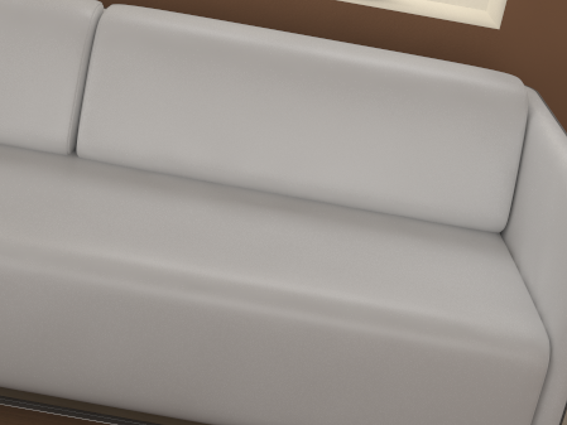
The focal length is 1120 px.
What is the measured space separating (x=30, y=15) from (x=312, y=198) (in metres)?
0.80

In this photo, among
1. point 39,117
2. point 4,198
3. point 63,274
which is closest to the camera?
point 63,274

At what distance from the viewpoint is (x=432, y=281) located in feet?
7.69

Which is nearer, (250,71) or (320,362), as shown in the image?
(320,362)

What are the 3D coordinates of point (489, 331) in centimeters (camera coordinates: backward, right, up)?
(-219, 40, -23)

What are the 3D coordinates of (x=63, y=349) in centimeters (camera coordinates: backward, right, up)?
(-219, -43, -27)

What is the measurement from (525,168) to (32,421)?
125cm

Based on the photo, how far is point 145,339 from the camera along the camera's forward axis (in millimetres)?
2181

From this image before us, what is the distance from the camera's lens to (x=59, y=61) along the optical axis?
2610 millimetres

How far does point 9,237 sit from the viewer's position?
2.16m

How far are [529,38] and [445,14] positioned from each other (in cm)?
25

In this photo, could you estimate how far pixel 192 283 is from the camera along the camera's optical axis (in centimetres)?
215

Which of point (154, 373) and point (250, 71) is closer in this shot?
point (154, 373)

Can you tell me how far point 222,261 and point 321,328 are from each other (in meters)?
0.24

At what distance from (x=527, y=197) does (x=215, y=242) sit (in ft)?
2.46

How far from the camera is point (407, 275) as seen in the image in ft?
7.70

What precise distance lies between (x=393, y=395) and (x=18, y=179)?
3.08 ft

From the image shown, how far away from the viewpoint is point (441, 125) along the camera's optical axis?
2.65 meters

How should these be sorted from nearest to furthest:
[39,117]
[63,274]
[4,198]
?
[63,274] < [4,198] < [39,117]

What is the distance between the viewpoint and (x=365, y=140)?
2.64m

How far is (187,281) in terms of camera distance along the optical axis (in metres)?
2.16

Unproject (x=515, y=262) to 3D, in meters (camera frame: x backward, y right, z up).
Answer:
(-2.58, 0.53, -0.11)

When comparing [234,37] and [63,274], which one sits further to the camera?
[234,37]
